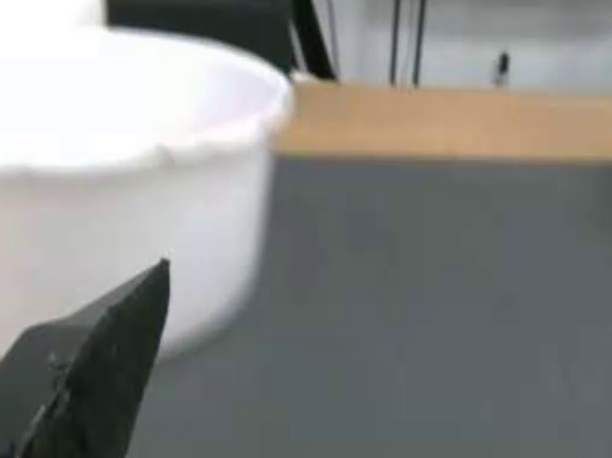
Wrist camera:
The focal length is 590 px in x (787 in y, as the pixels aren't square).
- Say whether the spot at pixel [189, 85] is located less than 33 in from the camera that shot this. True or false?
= True
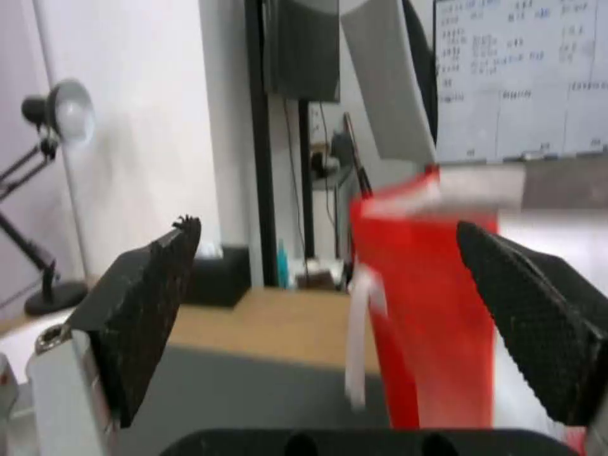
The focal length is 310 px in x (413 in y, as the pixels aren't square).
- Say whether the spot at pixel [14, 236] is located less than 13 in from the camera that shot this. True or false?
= False
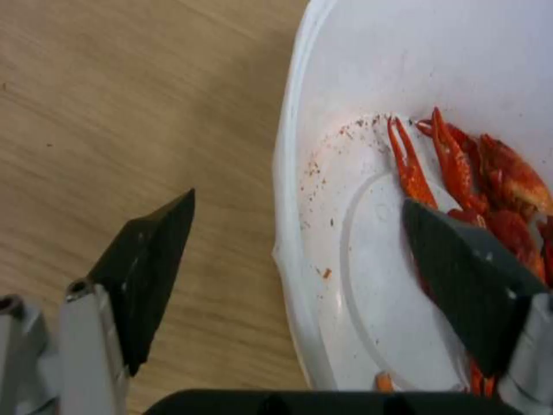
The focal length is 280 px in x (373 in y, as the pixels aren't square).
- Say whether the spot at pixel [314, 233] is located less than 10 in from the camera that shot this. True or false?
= True
